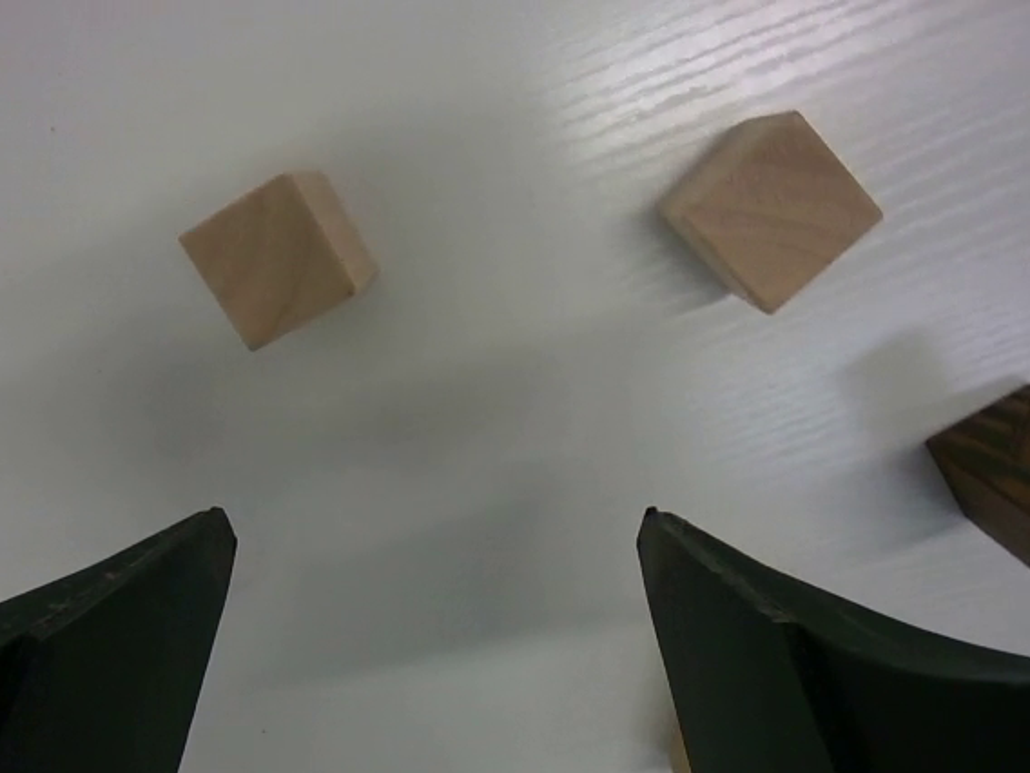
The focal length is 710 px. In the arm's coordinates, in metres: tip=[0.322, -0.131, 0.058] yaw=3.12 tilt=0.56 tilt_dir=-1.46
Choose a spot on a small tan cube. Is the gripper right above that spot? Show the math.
Small tan cube: at (769, 209)
Spot straight below the gripper: (454, 442)
Gap right in the image ≈ 0.069 m
Gap up in the image ≈ 0.062 m
Image right, in the arm's axes = (cos(yaw), sin(yaw)) = (cos(3.12), sin(3.12)) = (-1.000, 0.022)
Image up, in the arm's axes = (-sin(yaw), cos(yaw)) = (-0.022, -1.000)
Move = gap right × image right + gap up × image up = 0.069 × (-1.000, 0.022) + 0.062 × (-0.022, -1.000) = (-0.070, -0.060) m
New position = tip + move = (0.322, -0.131) + (-0.070, -0.060) = (0.252, -0.191) m
Length of the move = √((-0.070)² + (-0.060)²) = 0.092 m
Lined up (within 0.02 m)? 0.092 ≥ 0.02, so no
